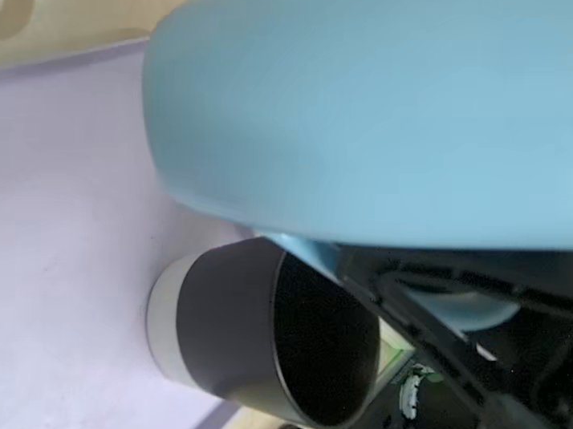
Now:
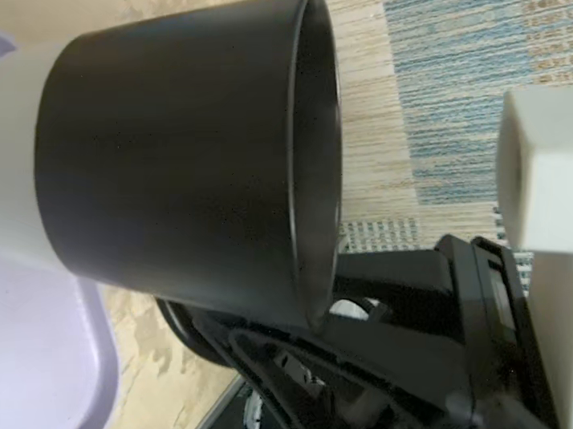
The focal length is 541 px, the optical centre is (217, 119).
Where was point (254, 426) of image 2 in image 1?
[410, 412]
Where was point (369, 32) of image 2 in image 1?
hidden
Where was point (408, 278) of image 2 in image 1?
moved
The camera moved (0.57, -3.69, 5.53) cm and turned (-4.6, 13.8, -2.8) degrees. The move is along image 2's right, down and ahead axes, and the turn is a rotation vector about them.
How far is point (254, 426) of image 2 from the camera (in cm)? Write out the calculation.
In image 1: (410, 412)
Lens distortion: small, but non-square pixels can throw off triangulation
Depth ≈ 43.4 cm
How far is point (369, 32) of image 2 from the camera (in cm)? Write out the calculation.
In image 1: hidden, so can't triangulate
Depth ≈ 67.7 cm
